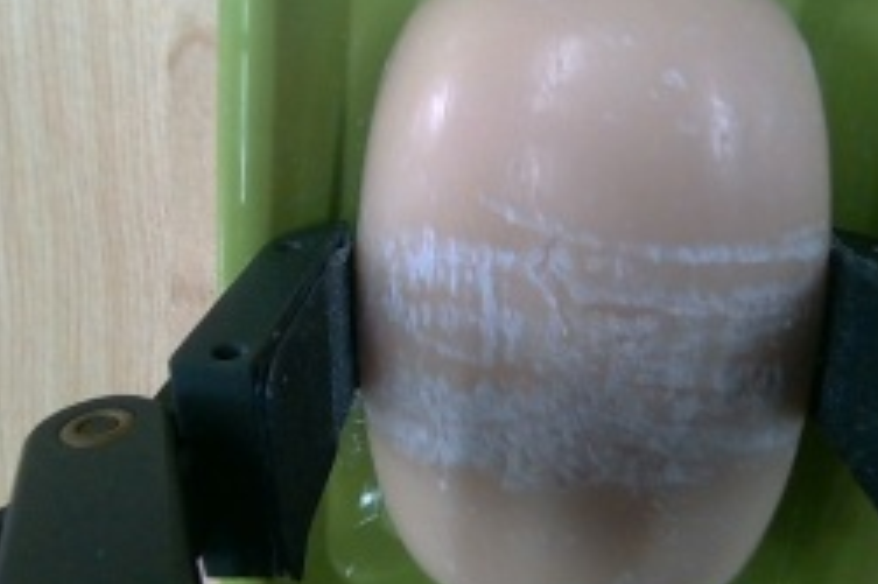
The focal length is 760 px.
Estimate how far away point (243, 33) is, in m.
0.088
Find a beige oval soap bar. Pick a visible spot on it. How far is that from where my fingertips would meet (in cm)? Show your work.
Where the fingertips would meet: at (568, 283), depth ~ 11.2 cm
Beige oval soap bar: at (596, 222), depth ~ 7.1 cm
Forward = object depth - fingertip depth = 7.1 - 11.2 = -4.1 cm
Right of the fingertips ~ -0.1 cm
Down from the fingertips ~ -0.6 cm
Total distance = sqrt(forward**2 + right**2 + down**2) = sqrt((-4.1)**2 + (-0.1)**2 + (-0.6)**2) = 4.1 cm
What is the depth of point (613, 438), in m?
0.078
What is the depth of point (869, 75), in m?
0.090
